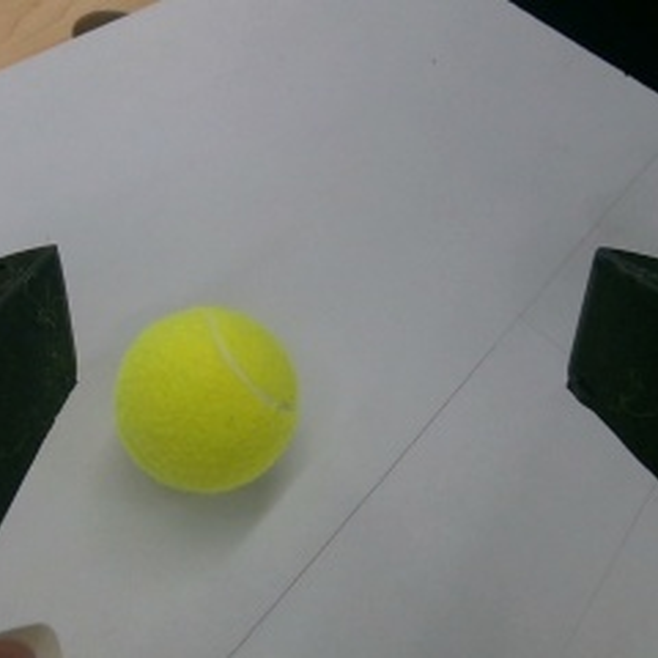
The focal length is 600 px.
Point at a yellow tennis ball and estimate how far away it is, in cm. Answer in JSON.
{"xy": [206, 401], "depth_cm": 18.7}
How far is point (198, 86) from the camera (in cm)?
34.9
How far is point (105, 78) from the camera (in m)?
0.342
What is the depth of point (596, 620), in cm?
23.3
